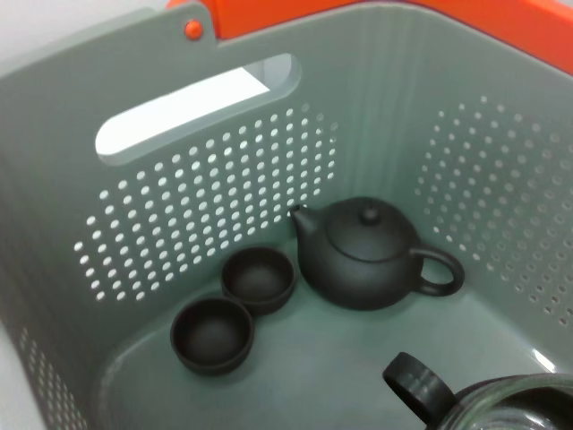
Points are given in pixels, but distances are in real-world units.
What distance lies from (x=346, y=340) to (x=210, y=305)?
8.9 centimetres

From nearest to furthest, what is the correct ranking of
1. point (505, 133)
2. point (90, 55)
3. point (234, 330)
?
point (90, 55) < point (505, 133) < point (234, 330)

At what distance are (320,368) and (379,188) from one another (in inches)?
5.12

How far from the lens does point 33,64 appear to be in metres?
0.207

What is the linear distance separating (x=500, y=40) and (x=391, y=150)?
0.103m

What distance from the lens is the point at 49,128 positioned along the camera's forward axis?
0.743 ft

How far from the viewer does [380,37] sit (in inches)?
11.81

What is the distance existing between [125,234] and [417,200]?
0.189 meters

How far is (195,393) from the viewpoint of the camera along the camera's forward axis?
0.319 meters

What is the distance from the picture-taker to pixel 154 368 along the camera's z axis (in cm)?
32.9

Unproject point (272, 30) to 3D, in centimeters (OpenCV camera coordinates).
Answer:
(-1.0, -9.3, 27.2)

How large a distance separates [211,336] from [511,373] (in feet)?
0.605

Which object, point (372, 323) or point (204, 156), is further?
point (372, 323)

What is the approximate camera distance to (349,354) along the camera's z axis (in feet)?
1.110

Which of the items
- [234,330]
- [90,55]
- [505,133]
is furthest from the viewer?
[234,330]

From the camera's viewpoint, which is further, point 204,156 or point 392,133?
point 392,133

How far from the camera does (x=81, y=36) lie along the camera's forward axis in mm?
221

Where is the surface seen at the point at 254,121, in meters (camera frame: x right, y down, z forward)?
(-0.021, -0.053, 0.303)

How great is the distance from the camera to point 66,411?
0.750 feet

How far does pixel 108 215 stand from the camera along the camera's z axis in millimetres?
276

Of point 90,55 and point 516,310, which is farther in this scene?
point 516,310

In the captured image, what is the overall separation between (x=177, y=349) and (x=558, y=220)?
22.1 centimetres

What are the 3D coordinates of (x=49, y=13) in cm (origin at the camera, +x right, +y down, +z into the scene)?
(-23.5, -19.7, 53.1)
